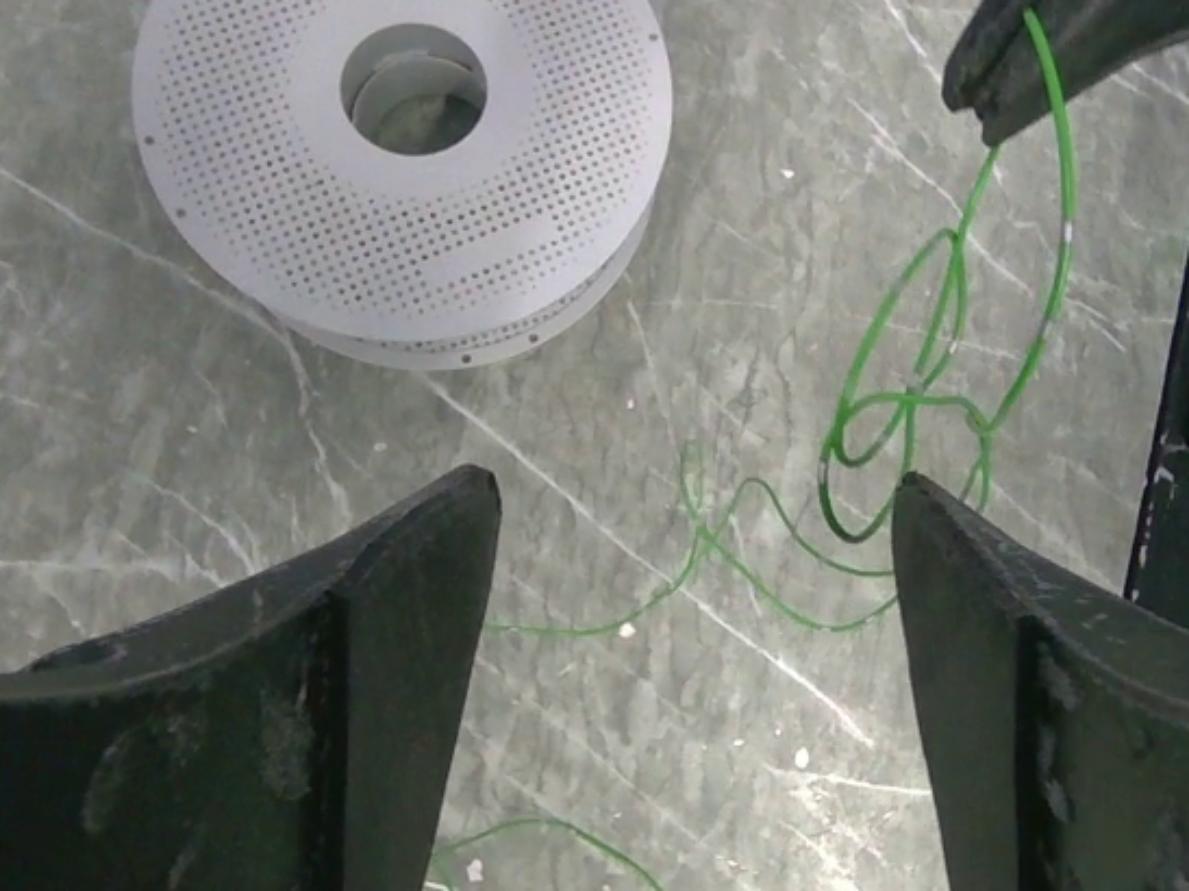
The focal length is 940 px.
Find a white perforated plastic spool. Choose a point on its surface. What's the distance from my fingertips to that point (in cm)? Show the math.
Where the fingertips would meet: pixel (691, 485), depth: about 14.9 cm
White perforated plastic spool: pixel (429, 259), depth: about 34.9 cm
Forward = object depth - fingertip depth = 34.9 - 14.9 = 20.0 cm
Right of the fingertips: about -10.6 cm
Down from the fingertips: about -6.1 cm
Total distance = sqrt(forward^2 + right^2 + down^2) = sqrt(20.0^2 + (-10.6)^2 + (-6.1)^2) = 23.4 cm
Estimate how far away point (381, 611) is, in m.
0.101
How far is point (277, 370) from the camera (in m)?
0.397
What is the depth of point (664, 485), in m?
0.418
